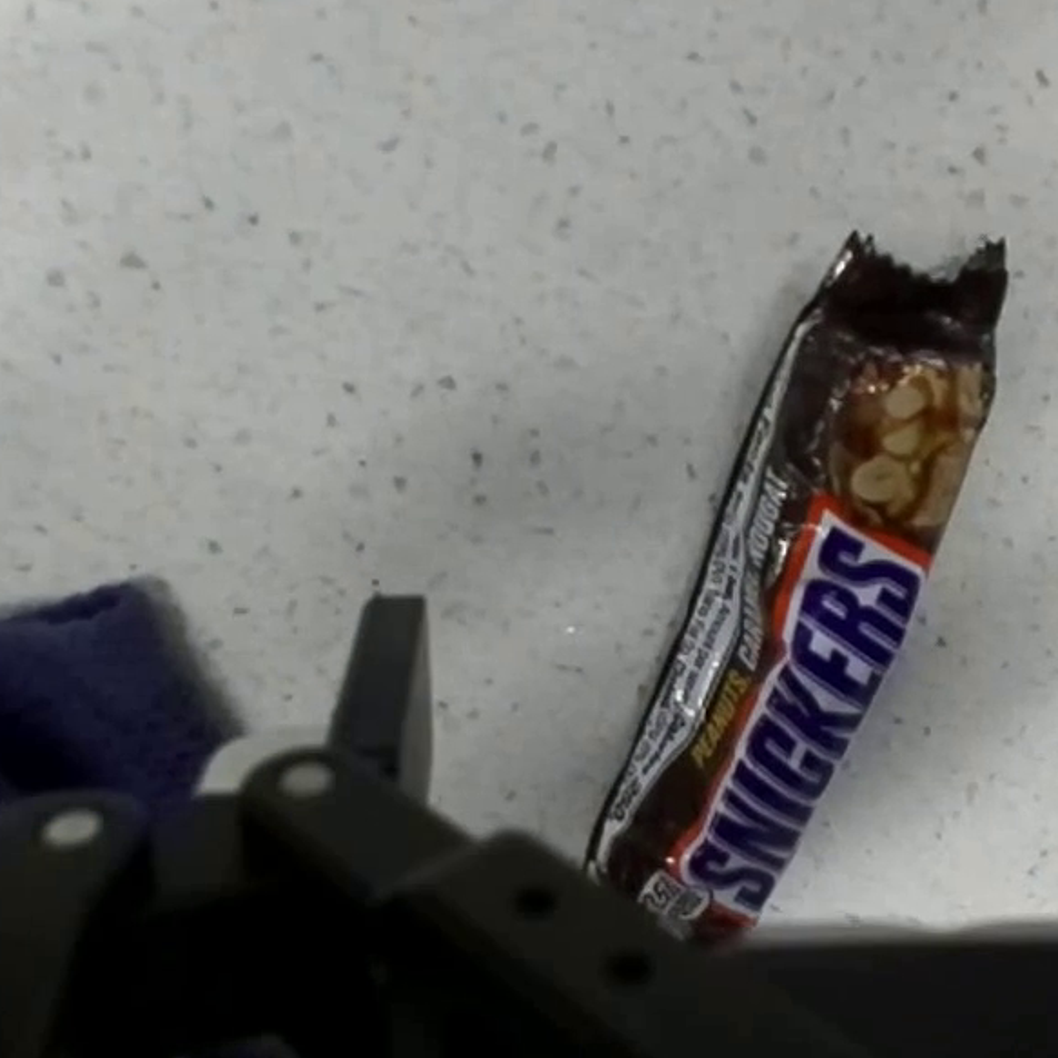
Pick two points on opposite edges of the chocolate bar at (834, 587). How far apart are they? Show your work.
Actual span ≈ 3.5 cm
Edge pixels: (709, 539), (911, 617)
Span in pixels = √((911 − 709)² + (617 − 539)²) = 217 px
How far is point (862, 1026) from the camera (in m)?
0.089
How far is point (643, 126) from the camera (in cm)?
19.5
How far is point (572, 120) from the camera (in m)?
0.194
